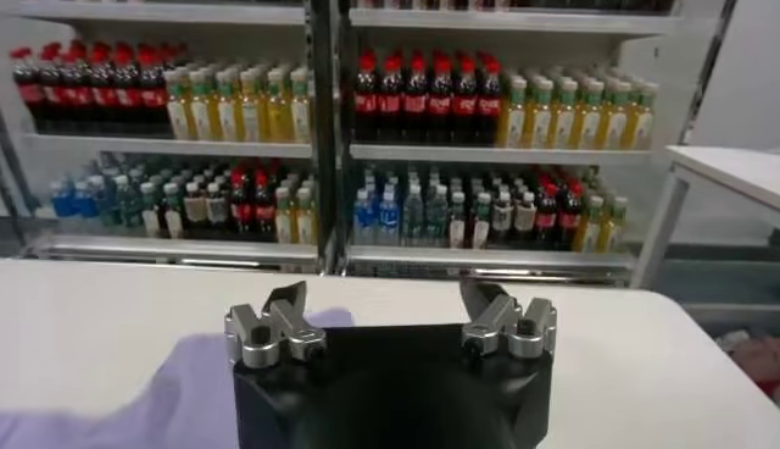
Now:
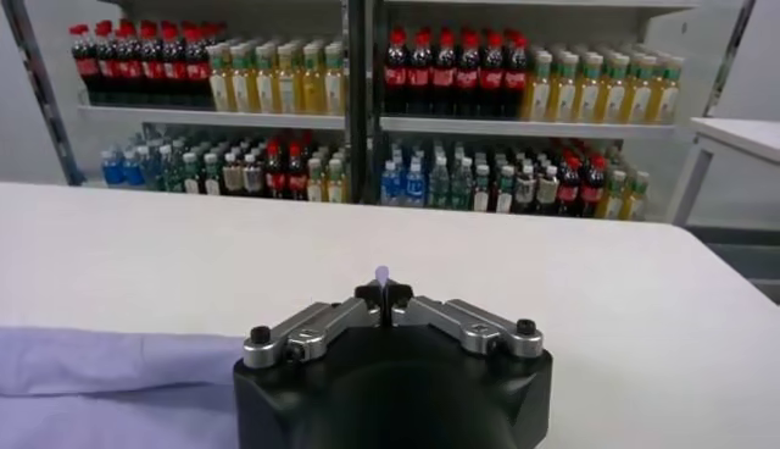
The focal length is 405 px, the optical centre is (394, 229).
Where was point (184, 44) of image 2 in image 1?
[139, 69]
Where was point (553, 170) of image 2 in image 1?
[530, 196]
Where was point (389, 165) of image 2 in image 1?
[361, 193]
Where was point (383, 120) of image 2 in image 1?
[353, 147]
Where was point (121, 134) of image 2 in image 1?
[73, 163]
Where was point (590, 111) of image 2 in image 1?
[566, 137]
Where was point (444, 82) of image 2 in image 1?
[416, 108]
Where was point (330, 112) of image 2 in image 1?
[297, 140]
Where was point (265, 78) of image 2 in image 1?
[227, 105]
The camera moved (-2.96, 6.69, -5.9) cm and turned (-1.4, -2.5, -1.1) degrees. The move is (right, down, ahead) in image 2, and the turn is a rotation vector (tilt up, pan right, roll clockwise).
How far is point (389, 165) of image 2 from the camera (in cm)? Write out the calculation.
Match in image 1: (361, 193)
Lens distortion: small
Corrected for the turn = (361, 193) rotated by (1.4, 2.5, 1.1) degrees = (379, 183)
Parallax in y = 183 - 165 = 18 px
Pixels from centre = 183 - 229 = -46 px
Depth = (focal length × move down - pixels from centre × move ahead) / parallax = (405 × 6.69 - (-46) × (-5.9)) / 18 = (2709.45 - 271.4) / 18 = 2438.05 / 18 = 135.4 cm
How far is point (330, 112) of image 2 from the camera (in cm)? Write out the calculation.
Match in image 1: (297, 140)
Lens distortion: small
Corrected for the turn = (297, 140) rotated by (1.4, 2.5, 1.1) degrees = (317, 129)
Parallax in y = 129 - 112 = 17 px
Pixels from centre = 129 - 229 = -100 px
Depth = (focal length × move down - pixels from centre × move ahead) / parallax = (405 × 6.69 - (-100) × (-5.9)) / 17 = (2709.45 - 590) / 17 = 2119.45 / 17 = 124.7 cm
